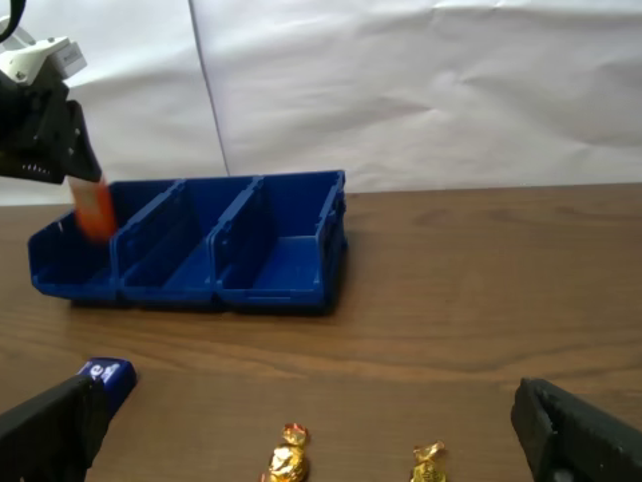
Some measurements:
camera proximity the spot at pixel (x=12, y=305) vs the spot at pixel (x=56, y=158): the spot at pixel (x=56, y=158)
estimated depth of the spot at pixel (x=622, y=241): 44 cm
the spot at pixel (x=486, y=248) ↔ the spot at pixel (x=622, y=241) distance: 13 cm
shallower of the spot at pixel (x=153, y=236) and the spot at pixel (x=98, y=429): the spot at pixel (x=98, y=429)
